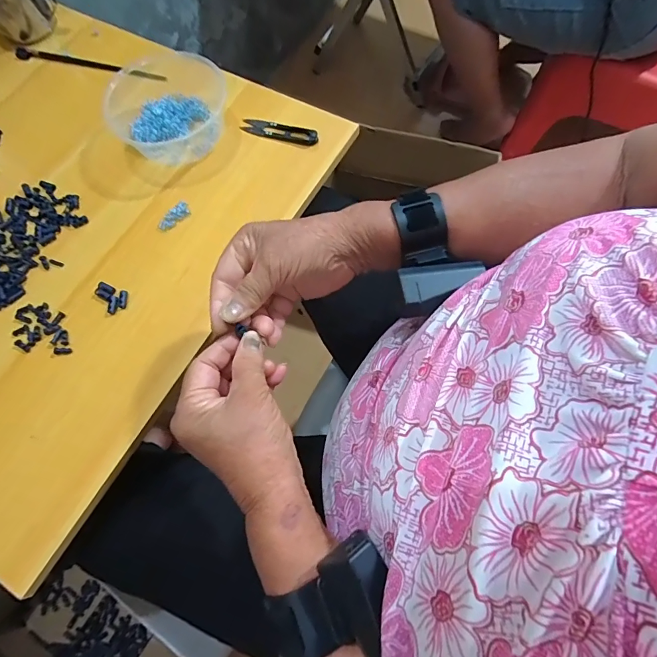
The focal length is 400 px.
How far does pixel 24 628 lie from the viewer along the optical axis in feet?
2.504

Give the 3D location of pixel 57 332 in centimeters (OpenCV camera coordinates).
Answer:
(-28.8, 0.5, 43.0)

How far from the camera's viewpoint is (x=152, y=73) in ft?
1.816

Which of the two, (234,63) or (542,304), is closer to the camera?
(542,304)

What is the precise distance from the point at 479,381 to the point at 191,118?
0.501m

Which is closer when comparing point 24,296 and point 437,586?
point 437,586

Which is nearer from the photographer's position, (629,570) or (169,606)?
(629,570)

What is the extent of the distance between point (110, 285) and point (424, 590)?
42.0 centimetres

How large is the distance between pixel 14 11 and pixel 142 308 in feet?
1.609

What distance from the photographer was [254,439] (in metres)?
0.260

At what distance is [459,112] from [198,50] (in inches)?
28.35

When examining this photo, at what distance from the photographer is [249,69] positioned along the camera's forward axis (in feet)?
3.702

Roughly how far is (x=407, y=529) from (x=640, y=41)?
972 millimetres

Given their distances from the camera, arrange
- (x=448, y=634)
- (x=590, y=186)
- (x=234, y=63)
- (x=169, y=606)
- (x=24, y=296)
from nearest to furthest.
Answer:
(x=448, y=634) < (x=590, y=186) < (x=169, y=606) < (x=24, y=296) < (x=234, y=63)

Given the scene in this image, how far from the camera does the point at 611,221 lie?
0.693ft

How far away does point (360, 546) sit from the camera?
0.697 feet

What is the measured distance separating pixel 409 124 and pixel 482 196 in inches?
42.62

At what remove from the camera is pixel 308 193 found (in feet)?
1.612

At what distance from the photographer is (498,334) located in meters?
0.214

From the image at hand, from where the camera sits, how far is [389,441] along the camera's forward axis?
9.74 inches

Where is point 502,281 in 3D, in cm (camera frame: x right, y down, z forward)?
(10.7, -2.9, 24.9)

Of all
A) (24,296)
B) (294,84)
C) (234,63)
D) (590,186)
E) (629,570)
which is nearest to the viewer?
(629,570)

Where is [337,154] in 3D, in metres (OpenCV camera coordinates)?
(0.011, -0.212, 0.491)
